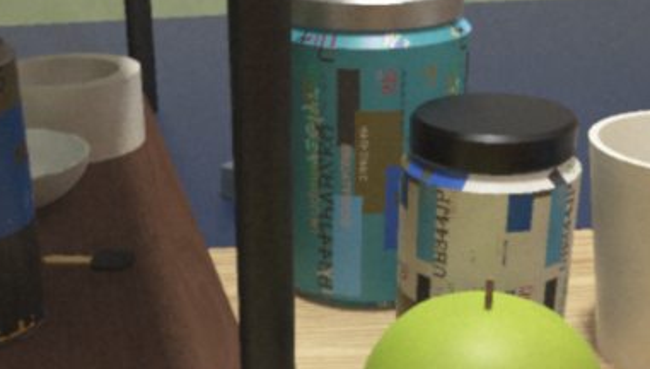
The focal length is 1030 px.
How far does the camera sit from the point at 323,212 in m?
0.472

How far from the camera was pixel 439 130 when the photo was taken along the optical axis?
1.254ft

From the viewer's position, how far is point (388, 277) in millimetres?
478

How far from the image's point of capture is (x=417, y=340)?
31.9 cm

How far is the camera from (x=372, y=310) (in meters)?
0.486

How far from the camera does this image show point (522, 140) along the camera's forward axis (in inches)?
14.68

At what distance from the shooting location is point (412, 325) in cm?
32.7
